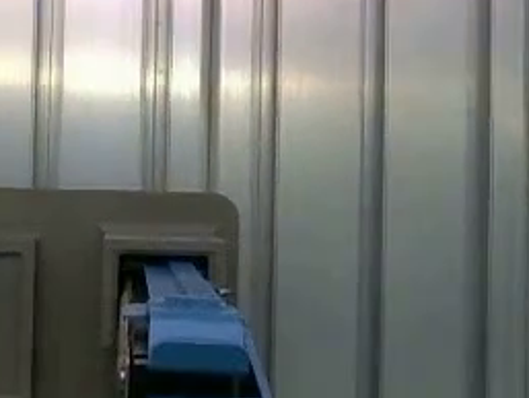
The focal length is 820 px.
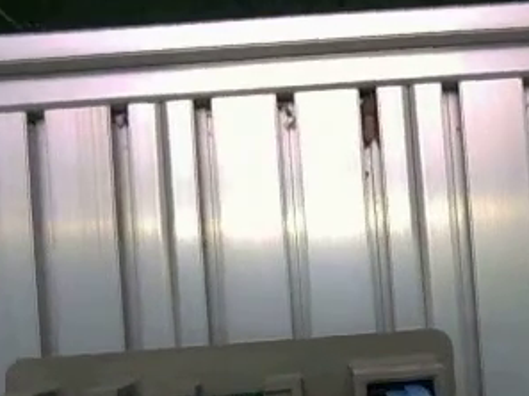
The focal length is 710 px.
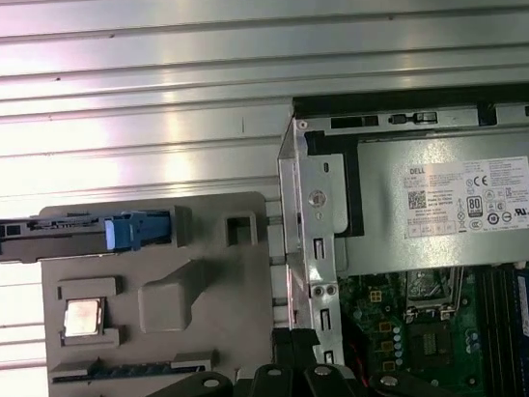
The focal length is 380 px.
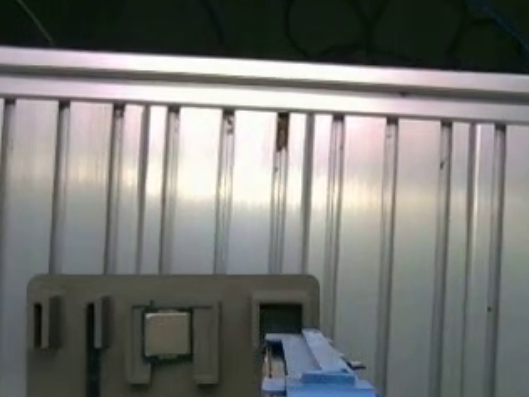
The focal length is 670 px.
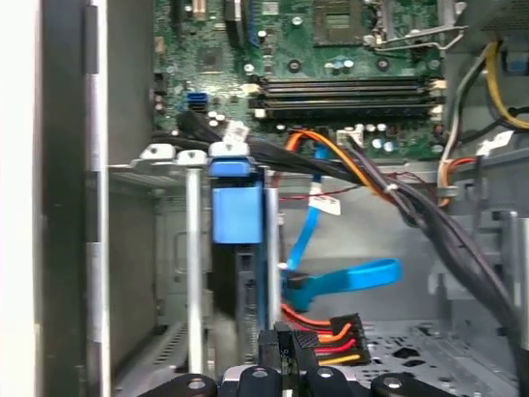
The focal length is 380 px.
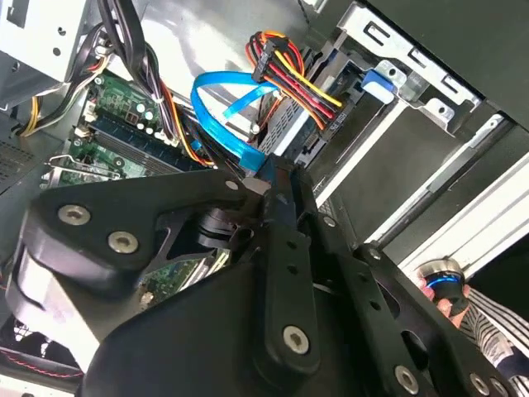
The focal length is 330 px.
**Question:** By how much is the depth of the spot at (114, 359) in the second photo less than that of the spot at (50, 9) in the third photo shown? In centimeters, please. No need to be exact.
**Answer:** 5 cm

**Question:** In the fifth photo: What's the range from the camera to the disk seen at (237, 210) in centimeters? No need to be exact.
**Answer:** 18 cm

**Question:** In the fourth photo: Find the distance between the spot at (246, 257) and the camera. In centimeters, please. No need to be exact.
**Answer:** 48 cm

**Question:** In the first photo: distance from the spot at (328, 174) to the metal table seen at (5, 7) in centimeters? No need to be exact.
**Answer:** 13 cm

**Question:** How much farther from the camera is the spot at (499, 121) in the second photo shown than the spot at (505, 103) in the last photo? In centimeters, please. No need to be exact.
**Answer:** 19 cm

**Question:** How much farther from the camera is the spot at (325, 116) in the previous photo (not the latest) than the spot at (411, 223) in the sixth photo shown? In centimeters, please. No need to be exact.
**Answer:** 12 cm

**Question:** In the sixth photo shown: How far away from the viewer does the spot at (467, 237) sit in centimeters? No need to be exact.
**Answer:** 43 cm

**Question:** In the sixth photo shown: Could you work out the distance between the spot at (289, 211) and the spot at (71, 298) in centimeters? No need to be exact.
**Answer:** 7 cm

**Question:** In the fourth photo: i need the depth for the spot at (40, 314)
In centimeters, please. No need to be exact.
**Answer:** 45 cm

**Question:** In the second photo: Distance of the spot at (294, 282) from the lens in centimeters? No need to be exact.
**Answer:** 34 cm

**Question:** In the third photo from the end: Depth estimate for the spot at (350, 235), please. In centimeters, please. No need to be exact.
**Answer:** 48 cm

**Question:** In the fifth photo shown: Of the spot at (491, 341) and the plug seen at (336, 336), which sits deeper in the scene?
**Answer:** the spot at (491, 341)

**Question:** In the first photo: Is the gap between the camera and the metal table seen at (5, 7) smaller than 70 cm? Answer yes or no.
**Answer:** yes

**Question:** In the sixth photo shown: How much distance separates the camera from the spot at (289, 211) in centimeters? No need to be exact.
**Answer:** 11 cm

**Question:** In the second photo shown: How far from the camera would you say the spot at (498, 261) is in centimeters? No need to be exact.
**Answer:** 33 cm

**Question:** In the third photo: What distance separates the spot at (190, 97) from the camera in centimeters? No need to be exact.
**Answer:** 38 cm

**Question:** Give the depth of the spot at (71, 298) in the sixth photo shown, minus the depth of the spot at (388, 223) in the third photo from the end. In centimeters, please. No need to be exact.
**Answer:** -42 cm

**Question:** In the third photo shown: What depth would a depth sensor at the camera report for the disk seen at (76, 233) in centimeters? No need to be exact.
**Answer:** 22 cm

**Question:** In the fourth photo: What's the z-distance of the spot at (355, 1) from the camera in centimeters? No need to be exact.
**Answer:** 137 cm

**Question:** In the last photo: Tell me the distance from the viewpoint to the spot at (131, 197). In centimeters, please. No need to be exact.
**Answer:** 8 cm

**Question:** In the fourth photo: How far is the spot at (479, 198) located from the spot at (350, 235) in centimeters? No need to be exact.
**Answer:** 10 cm

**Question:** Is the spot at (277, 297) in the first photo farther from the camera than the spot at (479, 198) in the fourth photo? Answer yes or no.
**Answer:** no

